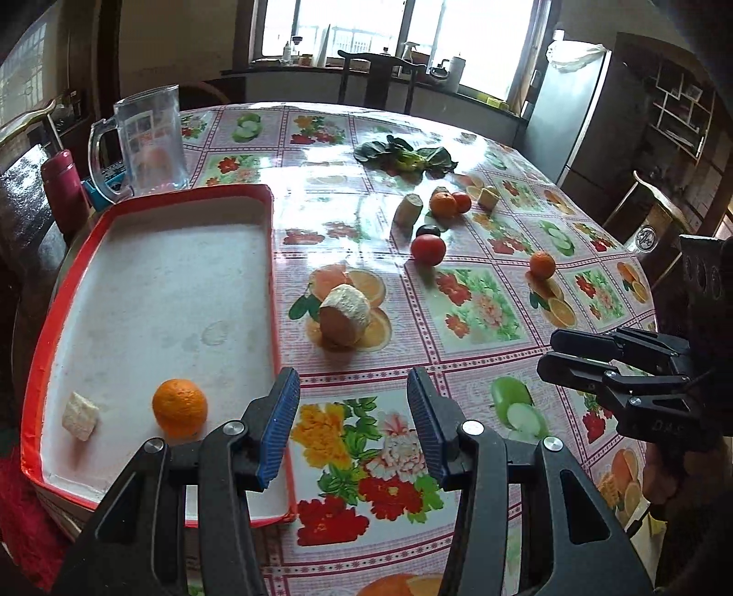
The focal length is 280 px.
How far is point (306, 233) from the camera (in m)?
0.279
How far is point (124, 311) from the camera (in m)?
0.182
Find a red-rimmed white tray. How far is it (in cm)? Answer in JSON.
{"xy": [166, 290], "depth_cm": 20.4}
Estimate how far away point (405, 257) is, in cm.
27.8
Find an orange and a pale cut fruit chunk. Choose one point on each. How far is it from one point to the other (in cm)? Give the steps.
Orange: at (179, 402), depth ≈ 12.6 cm
Pale cut fruit chunk: at (344, 309), depth ≈ 18.4 cm
Offset across the image ≈ 10.2 cm
Depth offset = 18.4 − 12.6 = 5.8 cm
Total distance = √(offset across the image² + depth offset²) = √(10.2² + 5.8²) = 11.7 cm
